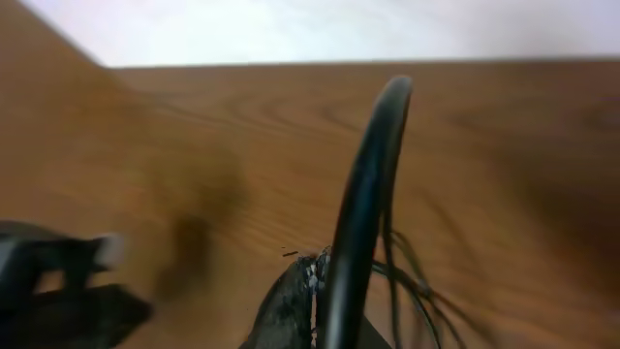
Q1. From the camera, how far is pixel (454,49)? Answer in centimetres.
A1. about 44.4 cm

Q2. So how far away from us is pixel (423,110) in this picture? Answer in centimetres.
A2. about 44.5 cm

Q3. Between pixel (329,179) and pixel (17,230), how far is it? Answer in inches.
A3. about 13.5 in

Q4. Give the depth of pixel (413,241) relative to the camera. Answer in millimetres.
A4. about 373 mm

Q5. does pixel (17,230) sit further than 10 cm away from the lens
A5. yes

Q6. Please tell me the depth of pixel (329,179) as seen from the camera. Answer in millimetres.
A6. about 455 mm

